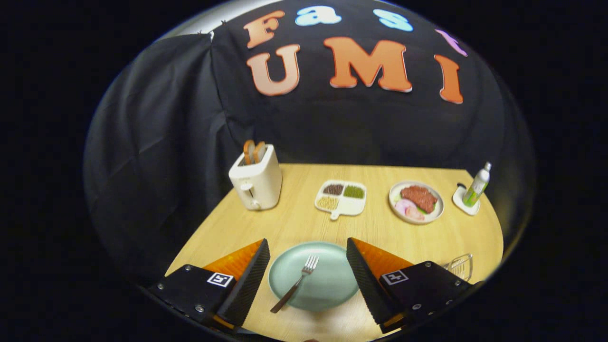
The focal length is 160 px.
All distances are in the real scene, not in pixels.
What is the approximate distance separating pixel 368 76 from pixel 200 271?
0.785m

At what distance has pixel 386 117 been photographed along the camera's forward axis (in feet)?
1.941

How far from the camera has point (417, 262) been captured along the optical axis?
25.8cm

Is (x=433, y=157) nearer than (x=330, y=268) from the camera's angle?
No

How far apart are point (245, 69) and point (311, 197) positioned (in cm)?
85.7

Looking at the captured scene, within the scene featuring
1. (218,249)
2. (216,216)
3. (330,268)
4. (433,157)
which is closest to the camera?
(330,268)

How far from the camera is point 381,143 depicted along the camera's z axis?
0.680 m

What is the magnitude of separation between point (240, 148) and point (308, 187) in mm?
648

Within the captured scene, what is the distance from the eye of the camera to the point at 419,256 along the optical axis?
27.0 cm

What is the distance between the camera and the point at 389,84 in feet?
1.588

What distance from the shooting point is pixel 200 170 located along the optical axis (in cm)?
81.4

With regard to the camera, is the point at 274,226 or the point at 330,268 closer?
the point at 330,268

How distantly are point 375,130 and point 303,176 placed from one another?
42.2 cm

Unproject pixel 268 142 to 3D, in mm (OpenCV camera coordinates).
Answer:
(-240, -241, 906)

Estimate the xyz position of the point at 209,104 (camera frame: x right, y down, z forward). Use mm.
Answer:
(-602, -511, 717)

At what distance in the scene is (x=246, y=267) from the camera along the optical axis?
0.085 metres

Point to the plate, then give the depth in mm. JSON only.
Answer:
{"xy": [327, 285], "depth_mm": 260}

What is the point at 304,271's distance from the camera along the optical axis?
0.298 m
